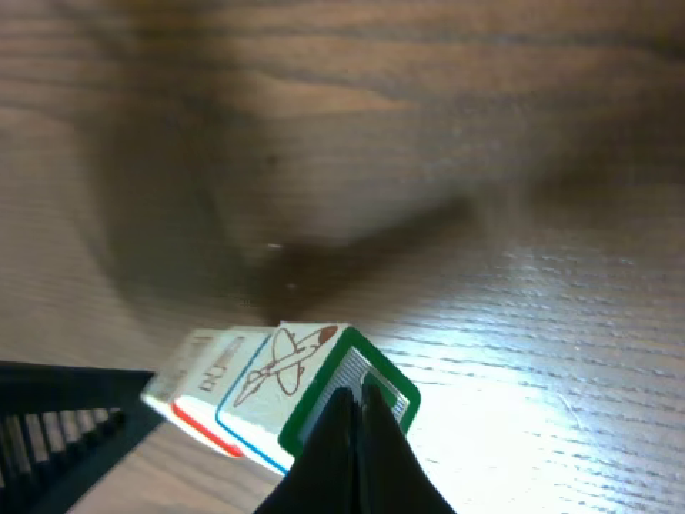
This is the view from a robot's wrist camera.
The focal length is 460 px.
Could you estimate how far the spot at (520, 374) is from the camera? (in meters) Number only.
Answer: 0.152
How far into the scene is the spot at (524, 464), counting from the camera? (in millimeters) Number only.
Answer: 154
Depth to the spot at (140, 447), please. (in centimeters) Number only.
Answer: 24.2
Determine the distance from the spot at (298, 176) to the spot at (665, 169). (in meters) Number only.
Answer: 0.121
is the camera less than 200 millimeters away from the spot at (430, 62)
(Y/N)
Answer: Y
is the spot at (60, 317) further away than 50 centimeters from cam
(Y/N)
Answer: N
